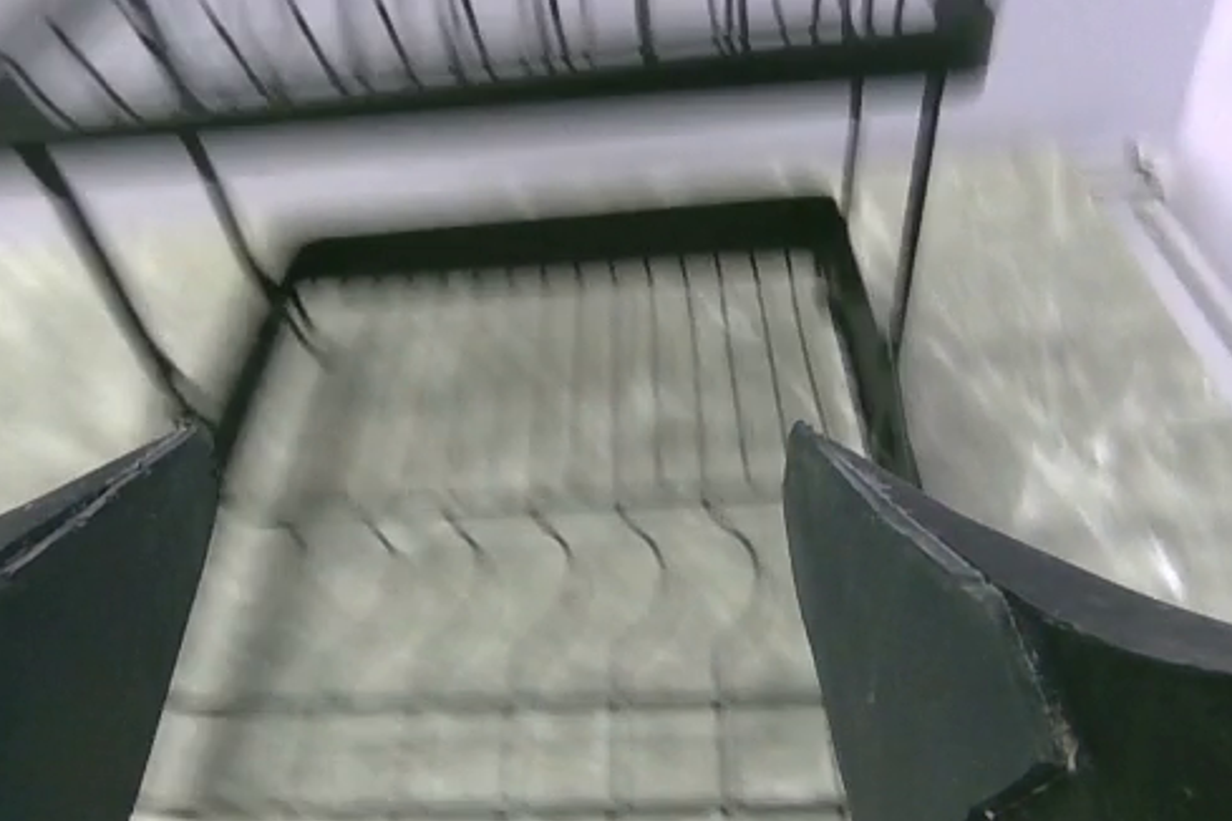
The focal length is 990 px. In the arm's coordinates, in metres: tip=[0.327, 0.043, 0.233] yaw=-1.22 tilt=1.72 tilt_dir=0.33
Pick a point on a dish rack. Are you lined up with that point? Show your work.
Dish rack: at (527, 678)
Where the gripper would land if lowered straight down: below the image
Offset right in the image ≈ -0.035 m
Offset up in the image ≈ 0.097 m
Image right, in the arm's axes = (cos(yaw), sin(yaw)) = (cos(-1.22), sin(-1.22)) = (0.344, -0.939)
Image up, in the arm's axes = (-sin(yaw), cos(yaw)) = (0.939, 0.344)
Move = offset right × image right + offset up × image up = -0.035 × (0.344, -0.939) + 0.097 × (0.939, 0.344) = (0.079, 0.066) m
New position = tip + move = (0.327, 0.043) + (0.079, 0.066) = (0.406, 0.109) m
Distance to move = √(0.079² + 0.066²) = 0.103 m
Lined up (within 0.02 m)? 0.103 ≥ 0.02, so no
